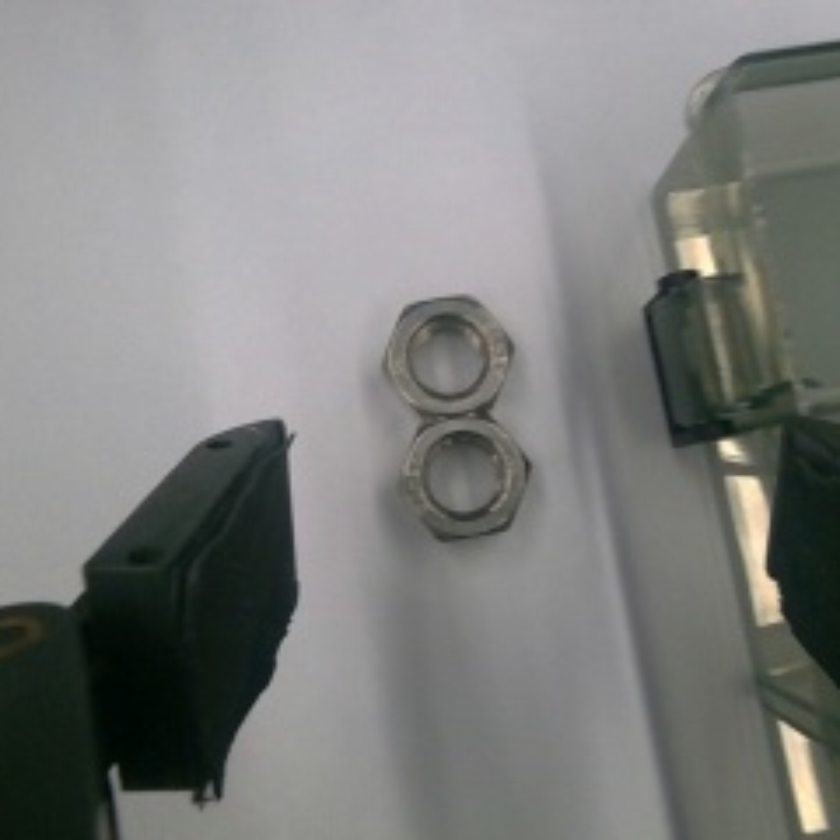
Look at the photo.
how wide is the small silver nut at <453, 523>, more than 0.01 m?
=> Yes
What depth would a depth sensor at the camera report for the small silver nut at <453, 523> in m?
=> 0.131 m
